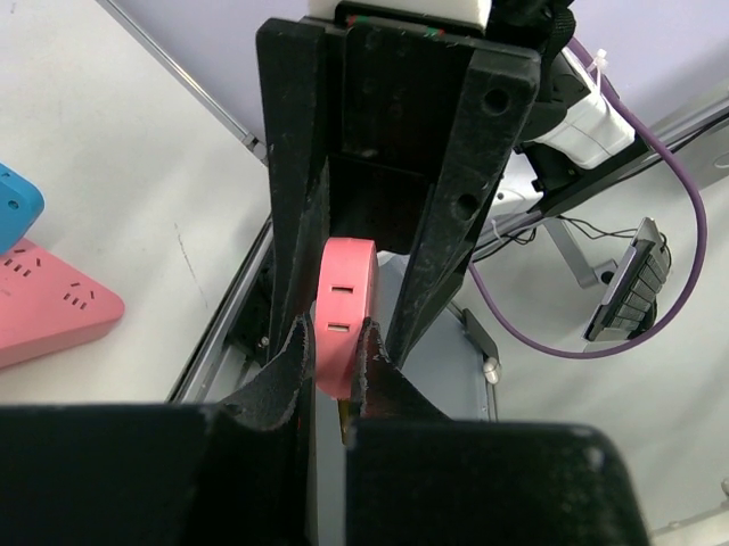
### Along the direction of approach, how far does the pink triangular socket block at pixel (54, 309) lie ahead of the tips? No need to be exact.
Looks like 9 centimetres.

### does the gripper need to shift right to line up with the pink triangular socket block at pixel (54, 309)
no

